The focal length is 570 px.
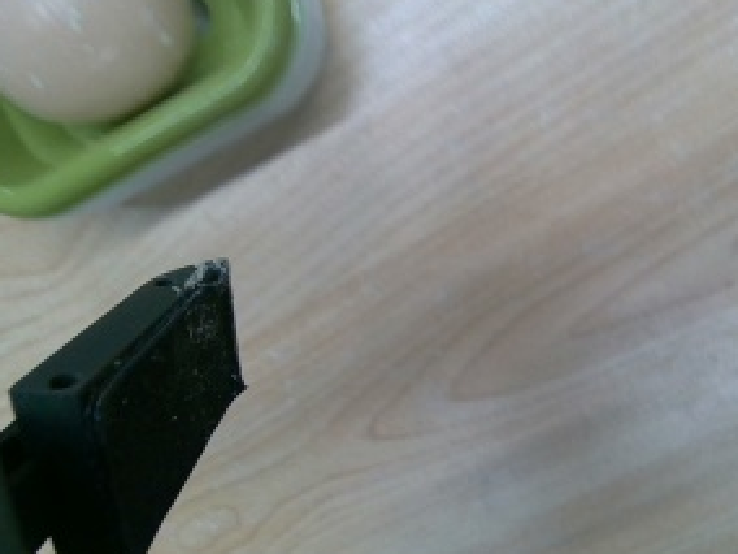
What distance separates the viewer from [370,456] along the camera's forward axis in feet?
0.564

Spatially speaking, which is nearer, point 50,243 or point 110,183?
point 110,183

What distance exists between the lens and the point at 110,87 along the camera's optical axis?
0.442ft

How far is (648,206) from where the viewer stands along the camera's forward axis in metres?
0.139

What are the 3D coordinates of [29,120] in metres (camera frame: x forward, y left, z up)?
(0.155, 0.086, 0.040)

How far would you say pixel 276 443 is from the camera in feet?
0.582

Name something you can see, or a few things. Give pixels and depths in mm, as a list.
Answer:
- dish [258,61]: 121 mm

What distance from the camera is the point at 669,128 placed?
5.31 inches

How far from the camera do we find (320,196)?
6.26 inches

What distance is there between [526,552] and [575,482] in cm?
2.9

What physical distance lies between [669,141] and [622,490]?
100mm

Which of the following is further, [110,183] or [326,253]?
[326,253]

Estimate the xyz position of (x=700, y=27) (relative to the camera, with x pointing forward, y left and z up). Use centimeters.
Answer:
(12.9, -8.1, 6.1)

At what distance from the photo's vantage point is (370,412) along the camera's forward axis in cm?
16.8

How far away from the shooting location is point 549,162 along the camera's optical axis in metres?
0.143

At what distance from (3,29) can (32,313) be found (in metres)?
0.089
